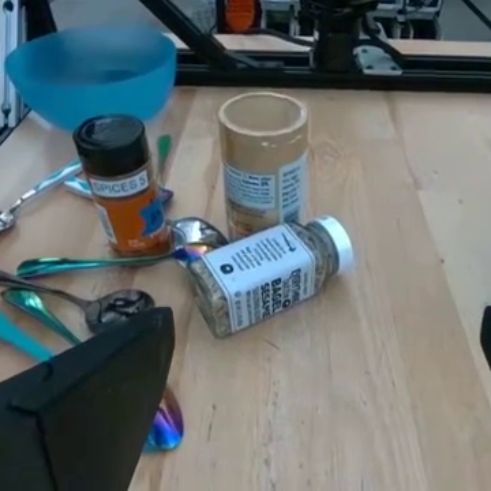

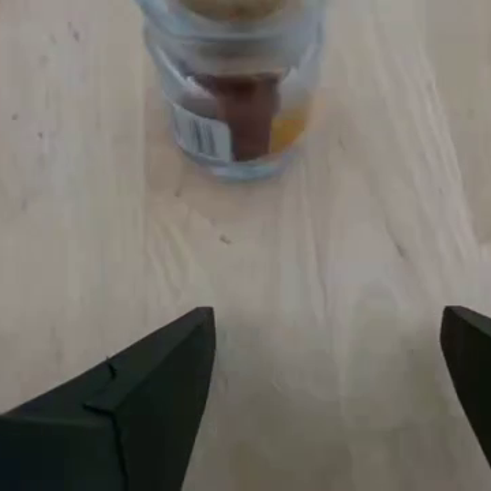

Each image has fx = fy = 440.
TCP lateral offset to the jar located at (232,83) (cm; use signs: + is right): -2.2
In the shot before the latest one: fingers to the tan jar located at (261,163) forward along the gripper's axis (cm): 18.0
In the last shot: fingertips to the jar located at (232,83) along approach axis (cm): 0.8
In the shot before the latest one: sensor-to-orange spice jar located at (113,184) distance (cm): 28.0
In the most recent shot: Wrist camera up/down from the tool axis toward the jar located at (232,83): up
